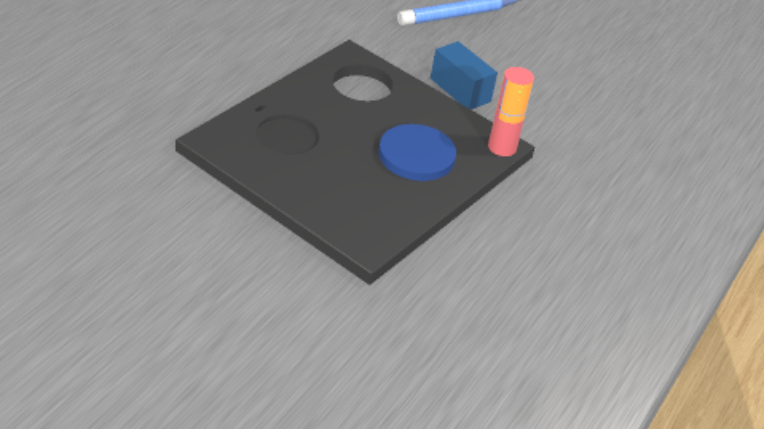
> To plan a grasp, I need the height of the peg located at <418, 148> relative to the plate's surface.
7 mm
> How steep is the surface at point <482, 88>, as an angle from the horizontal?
89 deg
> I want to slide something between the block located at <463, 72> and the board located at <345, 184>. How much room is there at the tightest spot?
10 mm
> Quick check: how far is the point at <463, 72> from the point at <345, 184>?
149 mm
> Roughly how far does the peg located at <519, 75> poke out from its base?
64 mm
